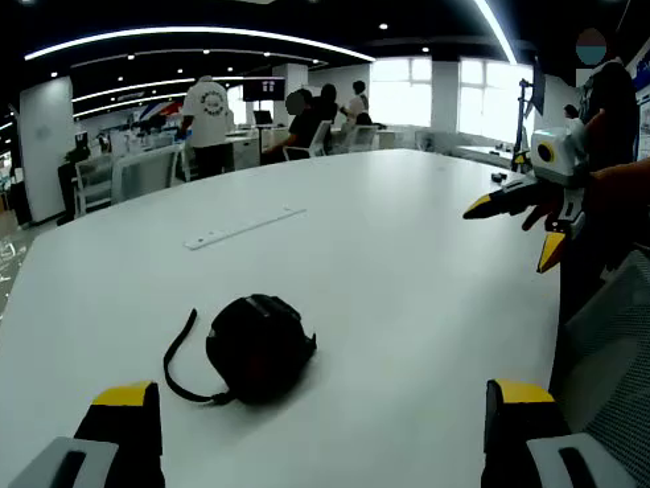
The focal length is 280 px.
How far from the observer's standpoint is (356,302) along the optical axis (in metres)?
0.353

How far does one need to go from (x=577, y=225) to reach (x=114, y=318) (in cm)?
60.4

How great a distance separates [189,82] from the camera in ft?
18.533

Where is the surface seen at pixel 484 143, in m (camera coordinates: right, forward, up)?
(3.039, 4.537, 1.955)

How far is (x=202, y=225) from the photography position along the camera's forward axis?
589mm

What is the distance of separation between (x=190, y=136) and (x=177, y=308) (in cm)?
280.6

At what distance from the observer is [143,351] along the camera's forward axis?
0.849 ft

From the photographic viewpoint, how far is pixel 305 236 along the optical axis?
0.536 meters

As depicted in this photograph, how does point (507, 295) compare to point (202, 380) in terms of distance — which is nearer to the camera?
point (202, 380)

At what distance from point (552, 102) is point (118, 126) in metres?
9.079

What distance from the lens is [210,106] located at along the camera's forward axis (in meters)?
2.471

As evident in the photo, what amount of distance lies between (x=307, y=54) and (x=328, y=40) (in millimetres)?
850

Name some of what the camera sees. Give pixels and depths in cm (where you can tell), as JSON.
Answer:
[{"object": "grey mesh chair", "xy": [629, 349]}, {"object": "tape measure", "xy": [259, 341], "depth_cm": 19.8}]

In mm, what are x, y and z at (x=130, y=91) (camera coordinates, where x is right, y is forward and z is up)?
(-4766, 4847, 3674)

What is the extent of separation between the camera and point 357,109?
4331 mm

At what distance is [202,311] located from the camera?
33.1 centimetres

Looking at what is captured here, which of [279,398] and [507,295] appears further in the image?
[507,295]

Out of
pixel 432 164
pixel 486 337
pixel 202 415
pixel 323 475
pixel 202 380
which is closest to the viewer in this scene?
pixel 323 475
